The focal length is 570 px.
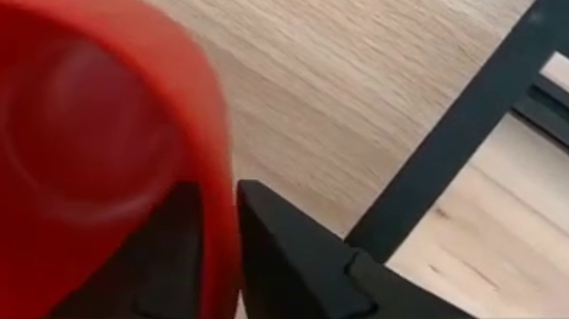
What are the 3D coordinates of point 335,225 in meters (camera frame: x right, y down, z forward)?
(0.015, 0.020, 0.183)

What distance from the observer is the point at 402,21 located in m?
0.18

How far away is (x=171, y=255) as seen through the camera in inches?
2.90

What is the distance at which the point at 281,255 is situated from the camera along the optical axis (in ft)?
0.26

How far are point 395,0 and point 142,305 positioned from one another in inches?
5.85

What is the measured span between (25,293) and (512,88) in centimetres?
13.4

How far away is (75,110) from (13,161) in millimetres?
23

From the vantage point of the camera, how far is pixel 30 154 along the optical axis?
5.94 inches

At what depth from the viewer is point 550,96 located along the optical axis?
0.32 meters

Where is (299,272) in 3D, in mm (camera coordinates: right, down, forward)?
(1, 14, 75)

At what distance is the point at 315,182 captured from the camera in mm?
183

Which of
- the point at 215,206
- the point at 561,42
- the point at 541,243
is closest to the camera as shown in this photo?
the point at 215,206

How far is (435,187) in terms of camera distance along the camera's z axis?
0.519 ft

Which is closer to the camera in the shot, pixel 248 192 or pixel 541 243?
pixel 248 192

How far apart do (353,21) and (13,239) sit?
12.1 centimetres

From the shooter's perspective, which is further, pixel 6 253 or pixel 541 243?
pixel 541 243

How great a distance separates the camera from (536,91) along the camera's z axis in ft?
1.05

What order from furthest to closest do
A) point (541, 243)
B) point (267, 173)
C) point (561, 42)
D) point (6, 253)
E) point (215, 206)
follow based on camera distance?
point (541, 243)
point (267, 173)
point (561, 42)
point (6, 253)
point (215, 206)

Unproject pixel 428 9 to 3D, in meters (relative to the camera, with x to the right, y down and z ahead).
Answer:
(0.044, -0.047, 0.184)

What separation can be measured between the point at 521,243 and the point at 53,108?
26.8 centimetres

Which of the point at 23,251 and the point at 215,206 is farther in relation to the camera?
the point at 23,251

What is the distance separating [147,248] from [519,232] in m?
0.30

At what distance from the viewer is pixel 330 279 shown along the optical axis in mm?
72
